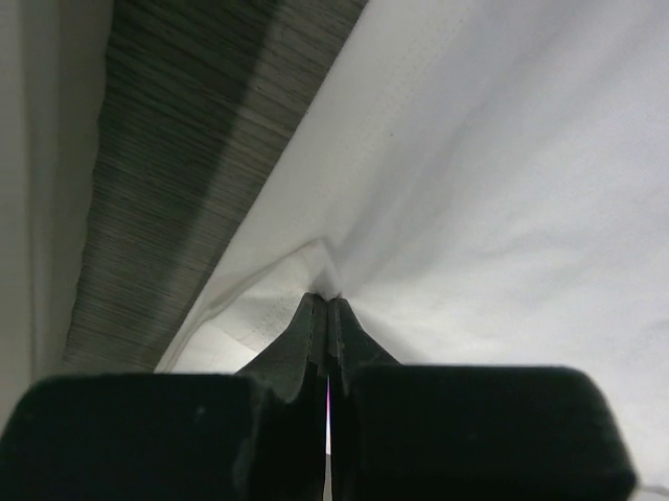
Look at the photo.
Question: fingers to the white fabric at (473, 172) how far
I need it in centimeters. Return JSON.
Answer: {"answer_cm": 6.7}

